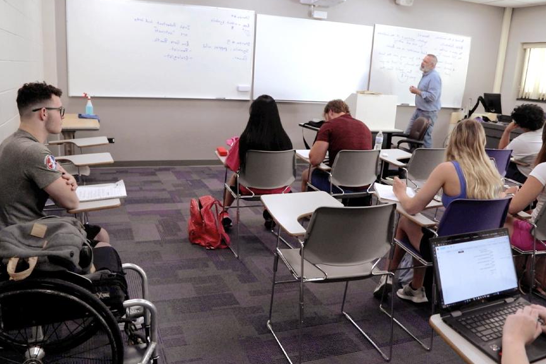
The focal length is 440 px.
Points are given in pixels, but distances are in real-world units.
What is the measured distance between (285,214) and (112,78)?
154 inches

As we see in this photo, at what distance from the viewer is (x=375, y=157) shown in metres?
3.39

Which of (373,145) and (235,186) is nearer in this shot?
(235,186)

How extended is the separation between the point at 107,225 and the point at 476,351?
10.3ft

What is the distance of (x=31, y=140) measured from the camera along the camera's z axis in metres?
1.89

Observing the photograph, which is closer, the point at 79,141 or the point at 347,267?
the point at 347,267

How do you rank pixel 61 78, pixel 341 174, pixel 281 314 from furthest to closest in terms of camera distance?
pixel 61 78, pixel 341 174, pixel 281 314

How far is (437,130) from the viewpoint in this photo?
7.26 meters

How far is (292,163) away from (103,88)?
3.14 meters

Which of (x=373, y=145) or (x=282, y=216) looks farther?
(x=373, y=145)

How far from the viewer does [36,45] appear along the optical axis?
14.4 ft

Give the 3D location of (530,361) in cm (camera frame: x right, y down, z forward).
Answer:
(64, 44, 108)

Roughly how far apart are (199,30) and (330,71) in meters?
1.93

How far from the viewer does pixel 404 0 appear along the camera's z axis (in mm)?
6258

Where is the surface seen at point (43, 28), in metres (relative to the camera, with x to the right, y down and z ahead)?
(-2.54, -1.70, 4.83)

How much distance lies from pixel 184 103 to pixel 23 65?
2.25 meters

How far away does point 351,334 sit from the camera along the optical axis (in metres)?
2.32

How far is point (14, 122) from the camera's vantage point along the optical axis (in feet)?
10.4

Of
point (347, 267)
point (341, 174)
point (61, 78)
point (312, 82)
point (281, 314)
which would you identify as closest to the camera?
point (347, 267)

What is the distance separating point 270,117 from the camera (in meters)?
3.23

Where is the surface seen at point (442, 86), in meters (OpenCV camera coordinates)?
(2.71, -1.53, 6.97)

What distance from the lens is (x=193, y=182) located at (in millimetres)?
5106

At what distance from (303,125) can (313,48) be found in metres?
1.20
